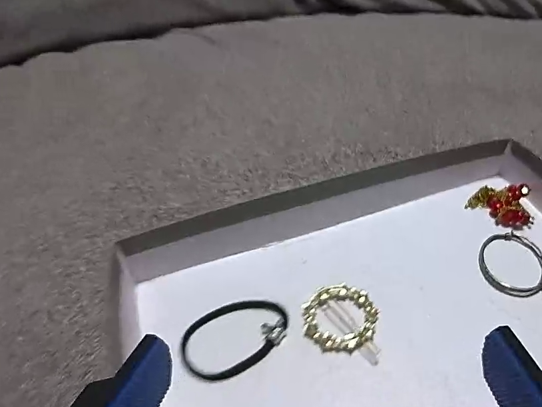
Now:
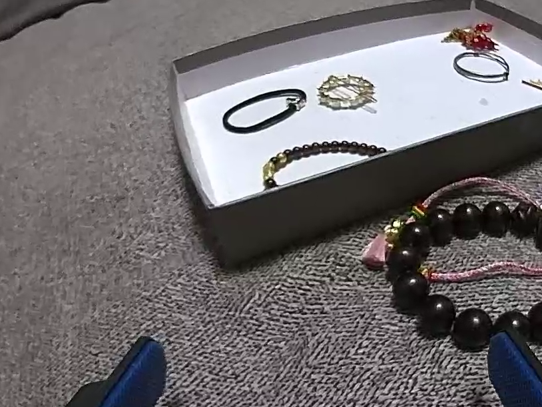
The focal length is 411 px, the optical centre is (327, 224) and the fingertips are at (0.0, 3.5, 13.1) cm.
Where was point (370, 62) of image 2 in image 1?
[374, 247]
